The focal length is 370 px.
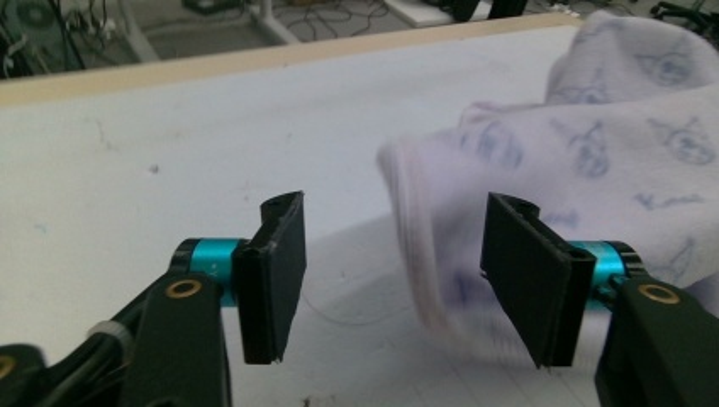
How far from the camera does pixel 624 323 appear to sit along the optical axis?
2.37 inches

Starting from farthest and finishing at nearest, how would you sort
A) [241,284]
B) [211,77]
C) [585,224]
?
[211,77] → [585,224] → [241,284]

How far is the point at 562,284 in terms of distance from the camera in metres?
0.066

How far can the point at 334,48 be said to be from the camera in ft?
1.187

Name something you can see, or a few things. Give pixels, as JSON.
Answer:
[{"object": "white ribbed hem", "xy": [416, 229]}]

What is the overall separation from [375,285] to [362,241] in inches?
1.05

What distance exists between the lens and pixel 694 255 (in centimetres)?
11.5

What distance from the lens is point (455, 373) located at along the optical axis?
153mm

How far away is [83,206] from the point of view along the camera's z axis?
18.9 cm

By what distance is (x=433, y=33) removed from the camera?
0.426 meters

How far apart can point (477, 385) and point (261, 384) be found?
0.087 metres

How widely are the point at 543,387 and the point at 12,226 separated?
10.00 inches

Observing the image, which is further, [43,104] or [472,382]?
[43,104]

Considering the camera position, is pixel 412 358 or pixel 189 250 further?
pixel 412 358

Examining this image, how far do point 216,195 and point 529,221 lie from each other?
170 millimetres

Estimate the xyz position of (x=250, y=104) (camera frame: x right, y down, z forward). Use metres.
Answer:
(-0.080, -0.072, 0.268)

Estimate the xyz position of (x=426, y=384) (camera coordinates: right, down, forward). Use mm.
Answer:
(27, 73, 149)

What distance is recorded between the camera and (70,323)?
148 mm
